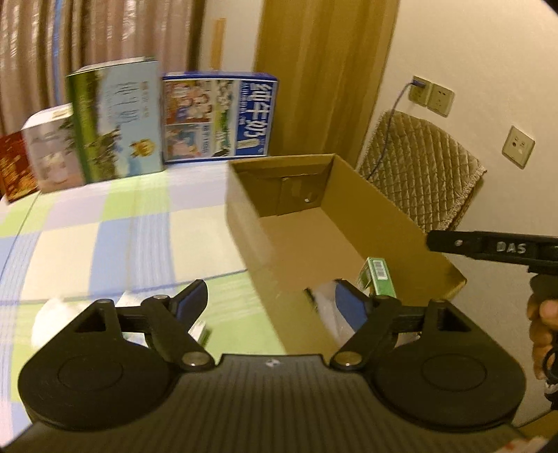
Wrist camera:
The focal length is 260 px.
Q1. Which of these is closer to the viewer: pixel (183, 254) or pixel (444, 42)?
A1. Pixel (183, 254).

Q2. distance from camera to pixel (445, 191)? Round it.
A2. 0.63 m.

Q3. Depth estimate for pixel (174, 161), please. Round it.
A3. 0.62 m.

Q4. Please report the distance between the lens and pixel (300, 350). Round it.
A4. 0.26 m.

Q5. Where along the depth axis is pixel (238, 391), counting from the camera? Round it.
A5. 0.05 m.

